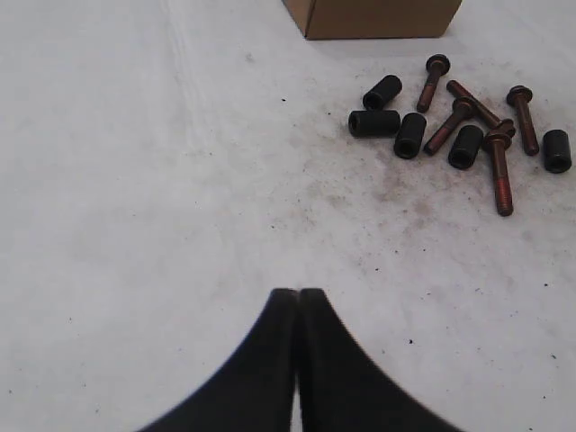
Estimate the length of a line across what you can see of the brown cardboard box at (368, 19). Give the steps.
Actual size ≈ 15.4 cm
Edges: (294, 19), (451, 19)
Size in the image = 451 - 294 = 157 px
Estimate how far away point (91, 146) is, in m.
0.262
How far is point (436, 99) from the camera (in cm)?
37.3
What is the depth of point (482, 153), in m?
0.334
